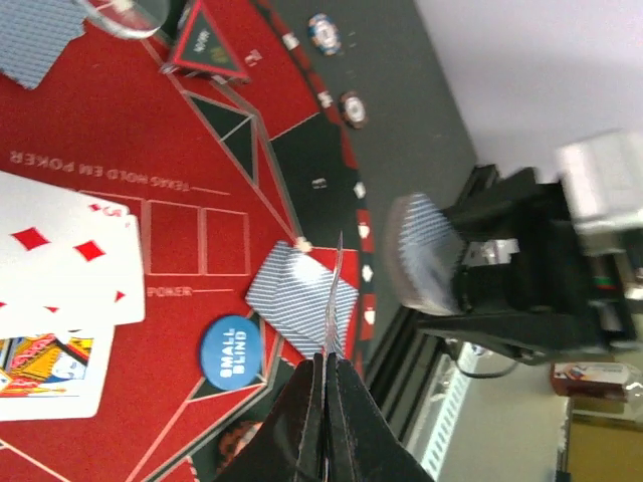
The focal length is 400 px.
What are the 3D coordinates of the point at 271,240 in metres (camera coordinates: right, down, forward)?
(-0.039, -0.002, 0.304)

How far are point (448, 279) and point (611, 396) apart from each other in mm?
716

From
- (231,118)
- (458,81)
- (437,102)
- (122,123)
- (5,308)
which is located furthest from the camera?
(458,81)

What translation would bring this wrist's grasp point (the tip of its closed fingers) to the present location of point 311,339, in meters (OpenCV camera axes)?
(-0.010, 0.043, 0.217)

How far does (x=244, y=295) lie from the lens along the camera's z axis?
278 millimetres

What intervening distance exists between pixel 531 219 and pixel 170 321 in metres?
0.225

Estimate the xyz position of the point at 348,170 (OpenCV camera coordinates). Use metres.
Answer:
(0.025, -0.072, 0.390)

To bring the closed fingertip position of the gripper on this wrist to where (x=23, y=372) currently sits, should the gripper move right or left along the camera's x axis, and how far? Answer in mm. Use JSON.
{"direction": "left", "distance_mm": 138}

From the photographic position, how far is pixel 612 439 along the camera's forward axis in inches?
115.19

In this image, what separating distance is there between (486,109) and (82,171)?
642 mm

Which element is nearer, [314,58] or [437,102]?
[314,58]

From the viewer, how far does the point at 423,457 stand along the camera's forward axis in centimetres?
40.6

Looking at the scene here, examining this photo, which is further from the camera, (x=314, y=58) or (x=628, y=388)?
(x=628, y=388)

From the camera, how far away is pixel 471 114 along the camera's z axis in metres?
0.680

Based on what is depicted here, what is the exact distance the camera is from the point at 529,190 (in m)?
0.217

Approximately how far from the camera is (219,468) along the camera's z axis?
0.243 meters

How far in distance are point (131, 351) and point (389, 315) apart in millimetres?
258

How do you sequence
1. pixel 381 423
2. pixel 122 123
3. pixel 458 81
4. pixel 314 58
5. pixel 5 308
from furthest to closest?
pixel 458 81, pixel 314 58, pixel 122 123, pixel 5 308, pixel 381 423

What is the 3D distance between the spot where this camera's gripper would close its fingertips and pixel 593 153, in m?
0.142

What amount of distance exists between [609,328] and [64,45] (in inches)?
12.57

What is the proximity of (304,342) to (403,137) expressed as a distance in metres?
0.297

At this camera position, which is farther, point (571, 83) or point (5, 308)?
point (571, 83)

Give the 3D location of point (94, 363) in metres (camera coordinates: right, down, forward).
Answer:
(-0.117, 0.061, 0.201)

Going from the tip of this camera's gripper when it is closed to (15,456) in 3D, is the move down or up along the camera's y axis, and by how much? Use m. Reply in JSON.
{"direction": "down", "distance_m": 0.062}

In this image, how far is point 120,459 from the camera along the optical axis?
20.5 cm

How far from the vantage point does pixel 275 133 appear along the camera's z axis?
32.5 centimetres

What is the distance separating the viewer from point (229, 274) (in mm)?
272
